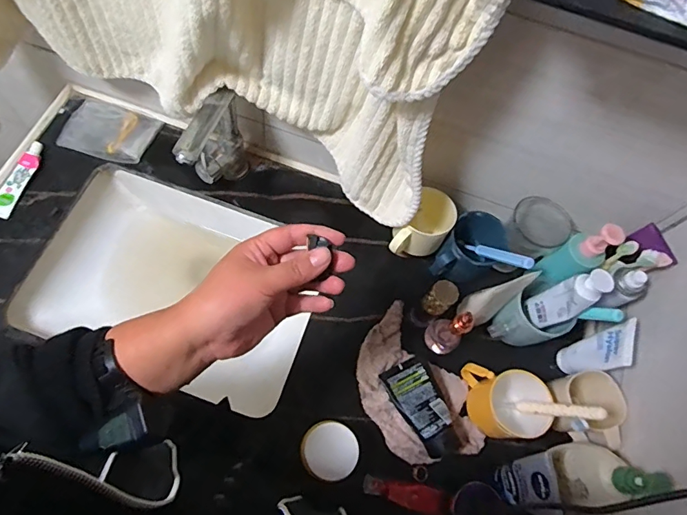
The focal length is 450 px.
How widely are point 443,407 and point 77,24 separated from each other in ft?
2.330

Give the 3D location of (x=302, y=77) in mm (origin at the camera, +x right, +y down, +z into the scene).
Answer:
(-53, -229, 576)

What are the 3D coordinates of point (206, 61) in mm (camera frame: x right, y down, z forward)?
(-173, -247, 565)

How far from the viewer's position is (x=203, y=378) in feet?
2.570

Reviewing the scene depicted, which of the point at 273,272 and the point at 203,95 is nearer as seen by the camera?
the point at 273,272

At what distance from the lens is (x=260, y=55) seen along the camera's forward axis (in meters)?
0.565

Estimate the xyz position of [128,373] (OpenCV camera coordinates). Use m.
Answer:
(-0.165, 0.089, 0.340)

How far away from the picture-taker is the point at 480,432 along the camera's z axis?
25.59 inches

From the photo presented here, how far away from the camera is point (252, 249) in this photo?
0.375 m

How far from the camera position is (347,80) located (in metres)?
0.554

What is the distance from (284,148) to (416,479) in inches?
21.61

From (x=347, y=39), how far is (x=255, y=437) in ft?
1.706

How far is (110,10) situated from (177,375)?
50.1 centimetres

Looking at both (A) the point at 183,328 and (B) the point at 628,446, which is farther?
(B) the point at 628,446

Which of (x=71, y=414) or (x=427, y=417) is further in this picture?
(x=427, y=417)

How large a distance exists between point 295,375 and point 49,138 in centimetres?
57.8

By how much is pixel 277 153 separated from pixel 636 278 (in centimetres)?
56.0

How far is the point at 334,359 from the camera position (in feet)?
2.224

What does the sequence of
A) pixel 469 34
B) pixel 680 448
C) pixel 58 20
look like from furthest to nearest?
pixel 58 20 > pixel 680 448 > pixel 469 34

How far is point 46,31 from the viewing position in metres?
0.606

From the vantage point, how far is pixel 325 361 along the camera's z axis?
2.216ft

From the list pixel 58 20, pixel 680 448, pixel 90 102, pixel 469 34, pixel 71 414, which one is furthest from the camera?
pixel 90 102

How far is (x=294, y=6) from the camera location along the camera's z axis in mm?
491
